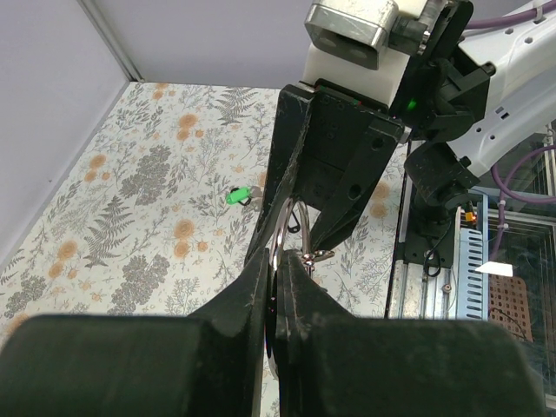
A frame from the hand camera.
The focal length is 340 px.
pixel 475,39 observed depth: 301 millimeters
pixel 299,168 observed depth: 255 millimeters
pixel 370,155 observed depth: 202 millimeters
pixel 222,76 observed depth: 844 millimeters
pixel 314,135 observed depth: 229 millimeters
